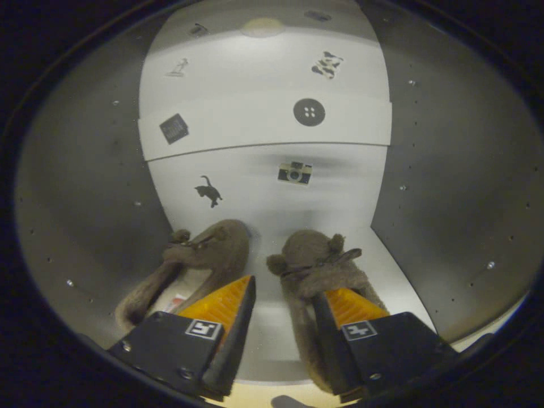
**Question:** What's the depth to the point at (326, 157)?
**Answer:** ~9.7 in

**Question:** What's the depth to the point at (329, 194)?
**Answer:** ~10.9 in

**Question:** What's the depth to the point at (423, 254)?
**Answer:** ~6.2 in

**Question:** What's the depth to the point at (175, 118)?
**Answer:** ~8.3 in

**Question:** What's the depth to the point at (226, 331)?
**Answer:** ~2.5 in

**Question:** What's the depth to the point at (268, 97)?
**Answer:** ~8.0 in

